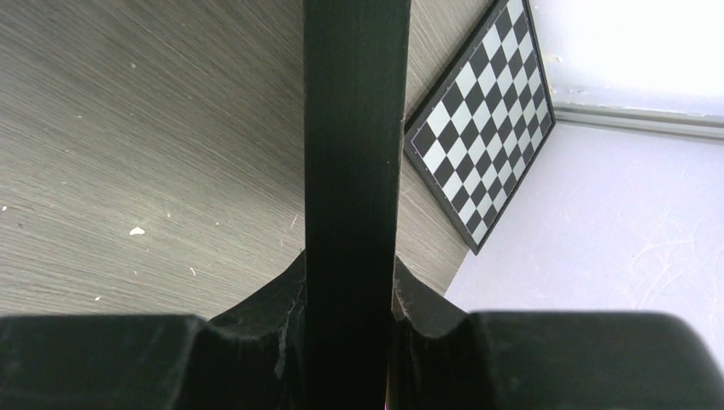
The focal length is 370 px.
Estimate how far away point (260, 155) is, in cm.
35.8
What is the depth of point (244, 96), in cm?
32.6
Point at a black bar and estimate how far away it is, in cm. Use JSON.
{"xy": [355, 30], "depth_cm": 7.0}
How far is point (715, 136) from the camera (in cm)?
55.8
